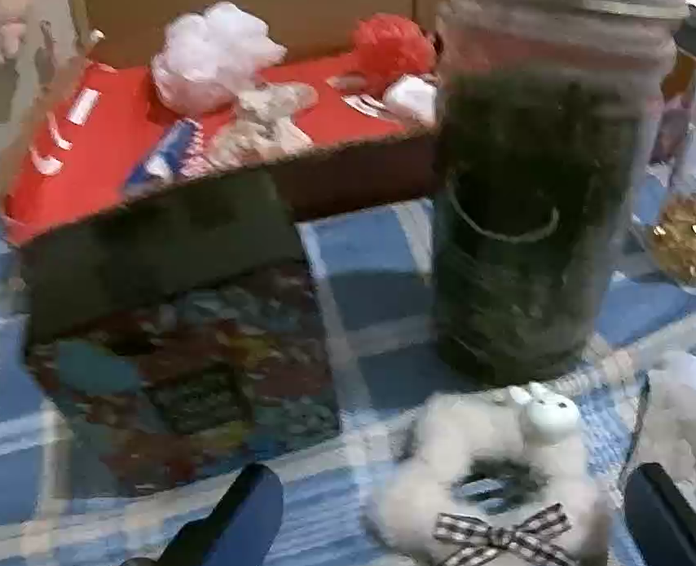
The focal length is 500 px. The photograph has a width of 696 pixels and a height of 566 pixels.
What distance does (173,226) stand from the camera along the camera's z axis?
11.3 cm

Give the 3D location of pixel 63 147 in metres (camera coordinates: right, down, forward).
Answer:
(-0.174, -0.083, 0.258)

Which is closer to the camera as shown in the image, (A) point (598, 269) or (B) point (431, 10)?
(A) point (598, 269)

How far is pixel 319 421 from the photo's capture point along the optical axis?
134 millimetres

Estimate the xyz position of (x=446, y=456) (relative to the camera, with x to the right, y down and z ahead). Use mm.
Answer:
(23, 42, 114)

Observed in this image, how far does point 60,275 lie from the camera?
0.105 m

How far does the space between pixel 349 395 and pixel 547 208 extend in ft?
0.271

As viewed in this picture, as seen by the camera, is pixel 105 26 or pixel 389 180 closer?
pixel 389 180

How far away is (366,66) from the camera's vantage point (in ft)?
1.050

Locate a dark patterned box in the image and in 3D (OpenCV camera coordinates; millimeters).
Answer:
[181,340], at (-36, 11, 102)

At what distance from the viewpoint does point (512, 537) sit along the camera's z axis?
99 mm

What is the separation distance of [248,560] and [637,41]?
132mm

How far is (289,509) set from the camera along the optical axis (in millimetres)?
122

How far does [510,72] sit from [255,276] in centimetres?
6.5

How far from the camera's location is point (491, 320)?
0.439ft

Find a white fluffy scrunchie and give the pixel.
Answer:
[492, 507]

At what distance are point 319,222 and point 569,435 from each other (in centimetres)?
13.1

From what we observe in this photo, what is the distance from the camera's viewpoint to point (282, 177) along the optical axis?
193mm

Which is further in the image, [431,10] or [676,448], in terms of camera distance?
[431,10]
